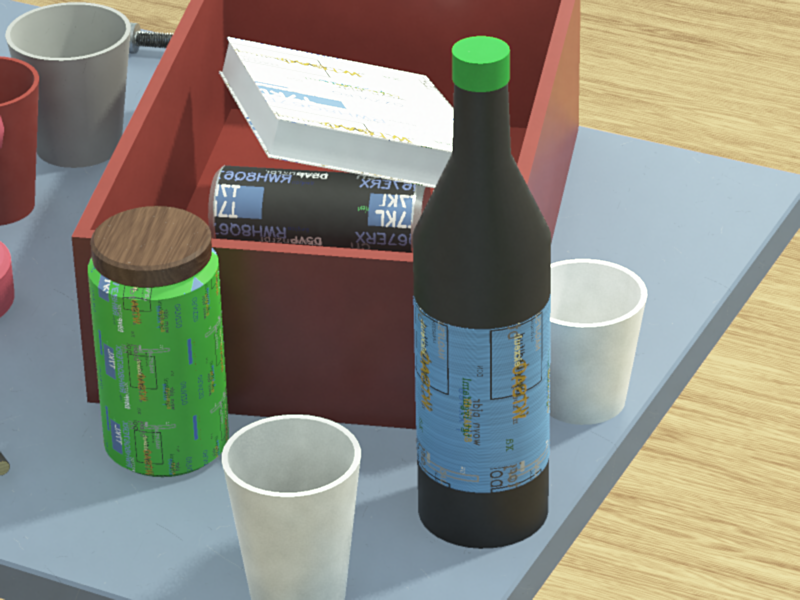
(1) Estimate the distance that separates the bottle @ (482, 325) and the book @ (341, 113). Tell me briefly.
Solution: The distance is about 28cm.
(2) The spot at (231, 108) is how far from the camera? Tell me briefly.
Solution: 208cm or so.
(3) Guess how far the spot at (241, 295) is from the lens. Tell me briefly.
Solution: Somewhere near 171cm.
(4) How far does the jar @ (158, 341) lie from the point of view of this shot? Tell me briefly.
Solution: It's roughly 165cm from the lens.
